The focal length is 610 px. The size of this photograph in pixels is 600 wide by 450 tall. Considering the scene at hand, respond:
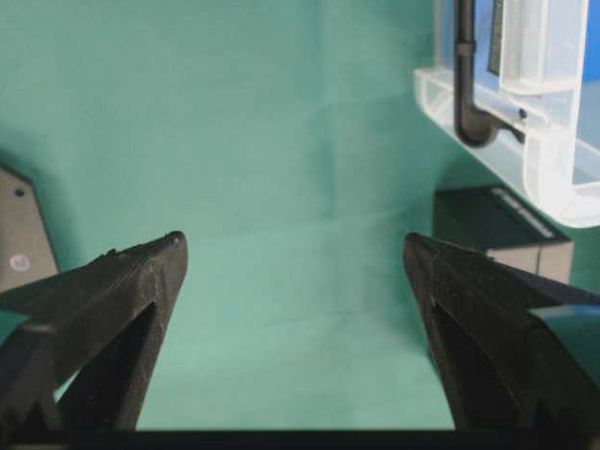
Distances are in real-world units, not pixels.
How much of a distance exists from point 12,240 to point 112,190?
0.220ft

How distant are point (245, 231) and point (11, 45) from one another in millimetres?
176

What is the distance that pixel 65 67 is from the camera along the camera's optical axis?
1.116 feet

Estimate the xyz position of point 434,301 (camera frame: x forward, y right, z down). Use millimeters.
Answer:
(142, 31, 18)

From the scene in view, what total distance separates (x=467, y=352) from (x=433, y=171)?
0.287m

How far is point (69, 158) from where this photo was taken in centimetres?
36.2

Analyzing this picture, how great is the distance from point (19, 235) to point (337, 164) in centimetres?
20.0

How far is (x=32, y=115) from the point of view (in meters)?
0.348

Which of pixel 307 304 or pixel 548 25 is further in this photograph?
pixel 307 304

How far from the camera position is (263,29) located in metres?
0.350

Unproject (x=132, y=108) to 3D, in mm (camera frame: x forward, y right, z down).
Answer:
(356, -99, -68)

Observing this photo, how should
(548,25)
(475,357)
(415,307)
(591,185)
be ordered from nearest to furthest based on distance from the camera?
1. (475,357)
2. (548,25)
3. (591,185)
4. (415,307)

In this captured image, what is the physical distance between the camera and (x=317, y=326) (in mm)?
447

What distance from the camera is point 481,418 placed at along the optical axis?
0.405ft

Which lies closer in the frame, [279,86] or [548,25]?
[548,25]

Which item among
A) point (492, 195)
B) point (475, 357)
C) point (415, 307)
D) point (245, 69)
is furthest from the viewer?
point (415, 307)

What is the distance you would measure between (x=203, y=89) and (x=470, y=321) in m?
0.275

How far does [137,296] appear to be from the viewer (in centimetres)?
13.0

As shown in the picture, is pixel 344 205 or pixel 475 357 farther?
pixel 344 205

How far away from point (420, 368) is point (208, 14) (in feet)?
1.008

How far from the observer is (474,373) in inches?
5.17

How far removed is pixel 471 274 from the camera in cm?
12.3

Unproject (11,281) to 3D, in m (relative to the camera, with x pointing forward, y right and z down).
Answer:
(0.377, -0.181, 0.035)
